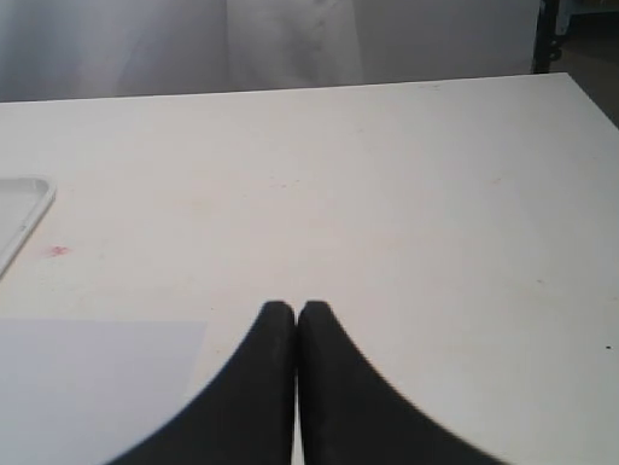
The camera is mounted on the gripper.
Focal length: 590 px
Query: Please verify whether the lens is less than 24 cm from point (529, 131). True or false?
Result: False.
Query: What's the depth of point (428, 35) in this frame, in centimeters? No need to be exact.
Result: Its depth is about 83 cm.
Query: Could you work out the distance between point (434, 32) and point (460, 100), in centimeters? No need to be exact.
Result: Straight line: 23 cm.
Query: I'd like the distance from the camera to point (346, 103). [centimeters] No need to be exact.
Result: It's roughly 64 cm from the lens.
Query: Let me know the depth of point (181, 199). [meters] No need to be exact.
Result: 0.49 m from the camera.
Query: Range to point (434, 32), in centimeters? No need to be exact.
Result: Approximately 83 cm.
